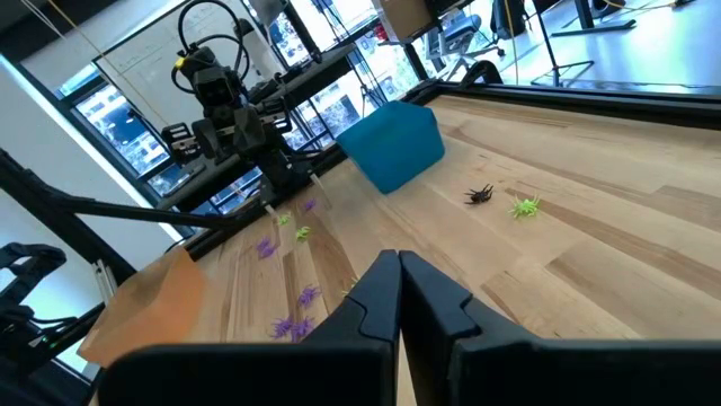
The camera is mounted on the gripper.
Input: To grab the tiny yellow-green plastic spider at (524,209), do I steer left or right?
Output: right
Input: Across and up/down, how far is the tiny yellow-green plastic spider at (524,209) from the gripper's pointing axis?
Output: right 5.3 in and down 2.8 in
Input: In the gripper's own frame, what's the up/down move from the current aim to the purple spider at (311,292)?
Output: down 7.5 in
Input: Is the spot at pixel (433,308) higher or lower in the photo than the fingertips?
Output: lower
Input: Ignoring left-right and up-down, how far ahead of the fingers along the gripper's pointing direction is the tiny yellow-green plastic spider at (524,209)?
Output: 8.8 in
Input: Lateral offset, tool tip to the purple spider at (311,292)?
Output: left 3.1 in
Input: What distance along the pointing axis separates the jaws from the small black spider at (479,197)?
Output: 10.8 in
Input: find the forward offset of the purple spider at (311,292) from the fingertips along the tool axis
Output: 10.4 in
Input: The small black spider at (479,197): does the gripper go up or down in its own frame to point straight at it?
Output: down
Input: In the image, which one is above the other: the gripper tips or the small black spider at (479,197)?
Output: the small black spider at (479,197)
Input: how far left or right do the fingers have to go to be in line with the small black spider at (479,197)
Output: right 4.3 in
